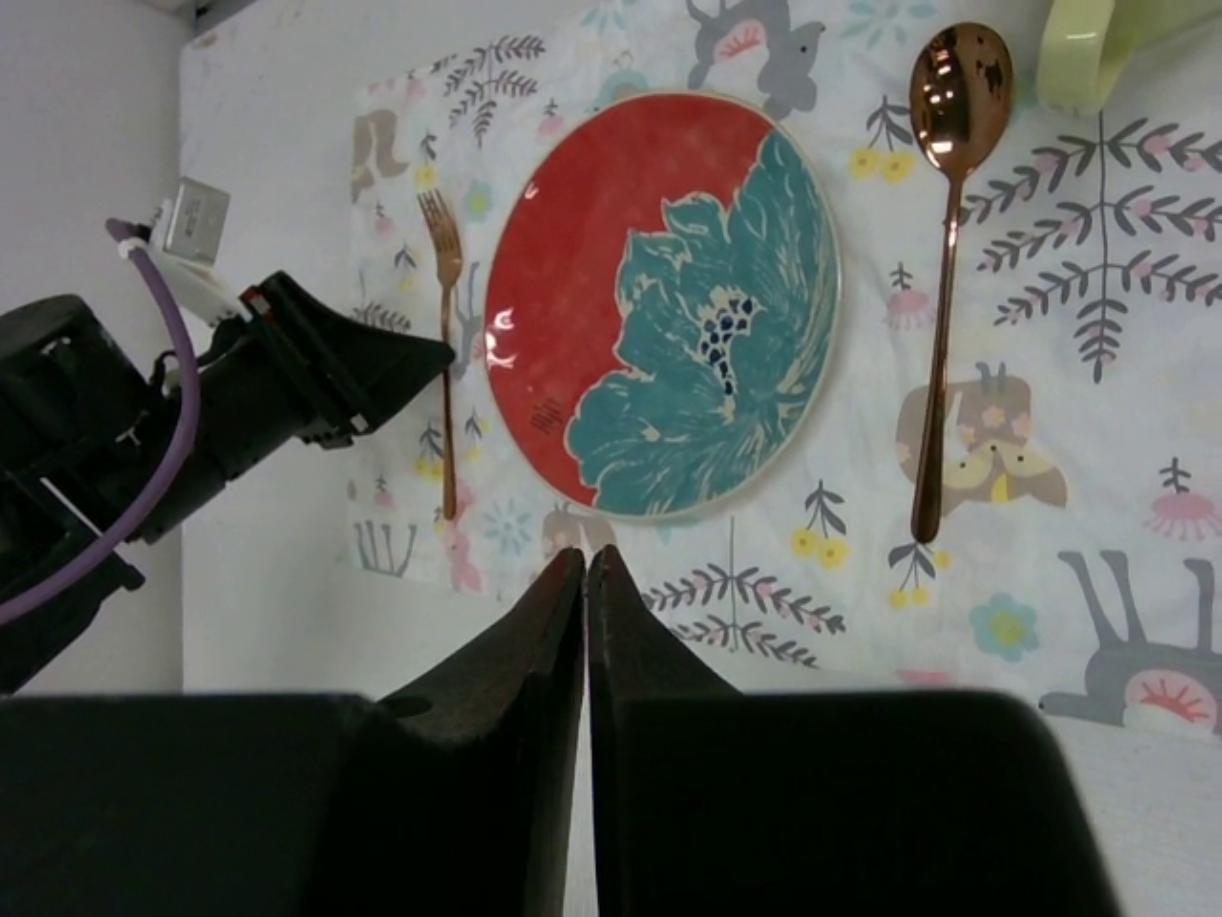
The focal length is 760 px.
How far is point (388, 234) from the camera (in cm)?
52.9
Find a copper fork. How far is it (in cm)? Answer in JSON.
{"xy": [443, 230], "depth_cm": 49.3}
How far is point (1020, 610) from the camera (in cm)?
30.1
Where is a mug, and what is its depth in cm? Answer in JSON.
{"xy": [1093, 37], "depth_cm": 20.2}
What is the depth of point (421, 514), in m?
0.514
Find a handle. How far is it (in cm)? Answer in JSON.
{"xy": [927, 507], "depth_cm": 32.1}
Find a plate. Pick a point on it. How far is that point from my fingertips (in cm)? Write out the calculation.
Where the fingertips would meet: at (587, 562), depth: about 14.9 cm
Plate: at (663, 285), depth: about 38.8 cm
Forward = object depth - fingertip depth = 38.8 - 14.9 = 23.9 cm
Right of the fingertips: about 3.0 cm
Down from the fingertips: about -11.1 cm
Straight-line distance = sqrt(forward^2 + right^2 + down^2) = sqrt(23.9^2 + 3.0^2 + (-11.1)^2) = 26.5 cm
